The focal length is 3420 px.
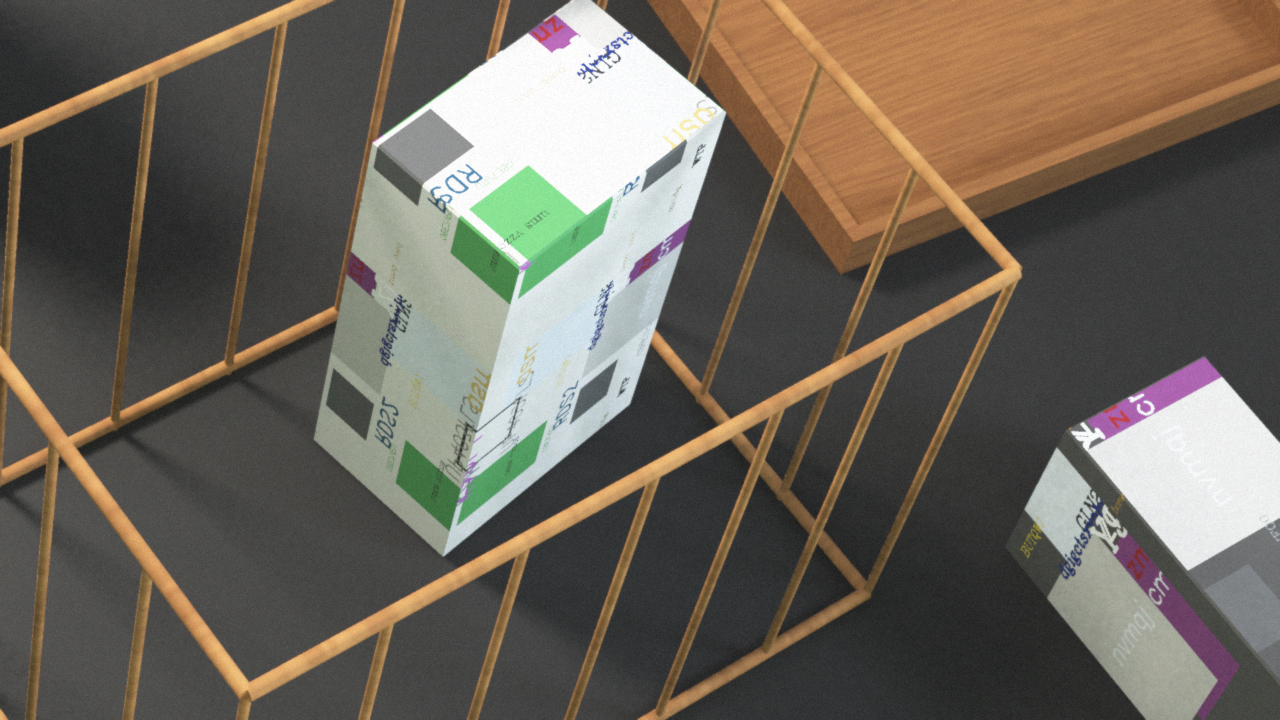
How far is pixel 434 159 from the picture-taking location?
102.3 cm

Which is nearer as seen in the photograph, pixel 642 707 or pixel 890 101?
pixel 642 707

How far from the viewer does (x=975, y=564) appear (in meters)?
1.176

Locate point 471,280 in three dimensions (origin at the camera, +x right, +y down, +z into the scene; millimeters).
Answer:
(-51, -24, 1028)

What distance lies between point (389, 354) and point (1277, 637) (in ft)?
0.973

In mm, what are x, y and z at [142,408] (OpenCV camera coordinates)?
(-166, 16, 1143)

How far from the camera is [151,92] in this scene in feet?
3.270

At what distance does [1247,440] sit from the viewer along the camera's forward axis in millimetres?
1133

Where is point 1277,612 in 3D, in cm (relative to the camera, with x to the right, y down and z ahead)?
(20.4, 8.1, 109.6)

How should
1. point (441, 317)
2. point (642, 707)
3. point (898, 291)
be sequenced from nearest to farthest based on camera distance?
point (441, 317)
point (642, 707)
point (898, 291)

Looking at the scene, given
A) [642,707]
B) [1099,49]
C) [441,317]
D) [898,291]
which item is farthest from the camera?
[1099,49]

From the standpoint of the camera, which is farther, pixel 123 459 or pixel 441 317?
pixel 123 459

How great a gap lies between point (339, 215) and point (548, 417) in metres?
0.135

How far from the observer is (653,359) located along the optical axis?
1200 mm

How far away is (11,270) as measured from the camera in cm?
102.2

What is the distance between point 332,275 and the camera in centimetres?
119.5

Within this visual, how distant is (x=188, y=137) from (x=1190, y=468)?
0.372m

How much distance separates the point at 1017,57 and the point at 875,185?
0.092m

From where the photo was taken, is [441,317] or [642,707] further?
[642,707]

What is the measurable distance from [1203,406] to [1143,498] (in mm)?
46

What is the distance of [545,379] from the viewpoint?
3.591ft

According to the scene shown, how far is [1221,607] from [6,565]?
15.37 inches

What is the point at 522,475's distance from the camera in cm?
114.5
